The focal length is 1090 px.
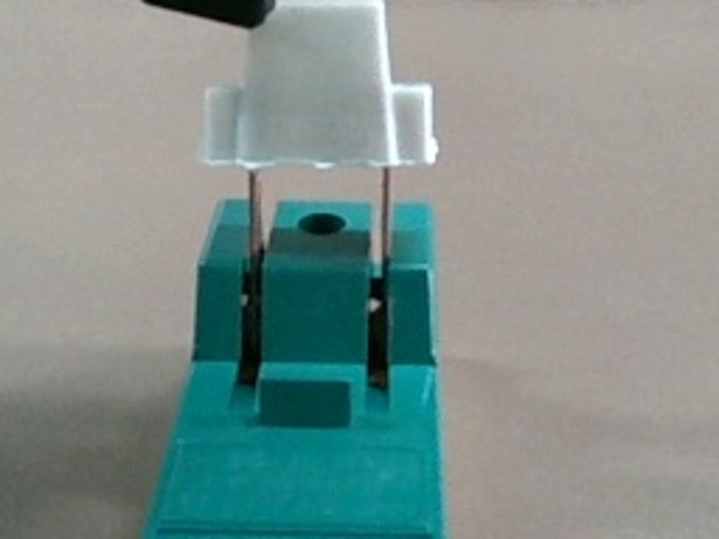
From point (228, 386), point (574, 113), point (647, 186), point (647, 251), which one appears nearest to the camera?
point (228, 386)

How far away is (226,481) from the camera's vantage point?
6.31 inches

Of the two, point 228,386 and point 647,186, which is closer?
point 228,386

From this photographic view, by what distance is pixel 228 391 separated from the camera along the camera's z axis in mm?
179

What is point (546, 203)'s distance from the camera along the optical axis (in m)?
0.32

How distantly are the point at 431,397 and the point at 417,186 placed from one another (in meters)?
0.16

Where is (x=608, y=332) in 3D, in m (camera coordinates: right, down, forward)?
(0.059, 0.015, 0.256)

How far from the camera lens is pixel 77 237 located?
0.29 m

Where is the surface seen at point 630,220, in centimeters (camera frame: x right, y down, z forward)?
(7.8, -1.4, 31.1)

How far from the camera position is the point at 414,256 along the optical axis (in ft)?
0.61

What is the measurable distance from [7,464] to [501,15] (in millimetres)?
347

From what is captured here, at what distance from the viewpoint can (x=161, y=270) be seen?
0.917ft

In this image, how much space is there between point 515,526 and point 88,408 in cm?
9.2

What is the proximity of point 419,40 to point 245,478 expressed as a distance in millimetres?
328

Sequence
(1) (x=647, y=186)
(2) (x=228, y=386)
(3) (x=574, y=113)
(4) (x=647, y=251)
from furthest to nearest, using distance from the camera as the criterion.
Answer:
(3) (x=574, y=113)
(1) (x=647, y=186)
(4) (x=647, y=251)
(2) (x=228, y=386)

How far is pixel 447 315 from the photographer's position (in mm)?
261

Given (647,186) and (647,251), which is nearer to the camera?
(647,251)

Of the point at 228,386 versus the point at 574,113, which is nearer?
the point at 228,386

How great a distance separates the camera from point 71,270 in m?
0.28

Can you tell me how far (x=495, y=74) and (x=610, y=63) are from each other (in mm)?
52

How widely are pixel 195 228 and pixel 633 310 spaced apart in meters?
0.12

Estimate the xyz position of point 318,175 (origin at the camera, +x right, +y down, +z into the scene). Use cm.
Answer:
(-1.2, -2.8, 33.2)

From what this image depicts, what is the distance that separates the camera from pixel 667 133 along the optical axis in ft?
1.22
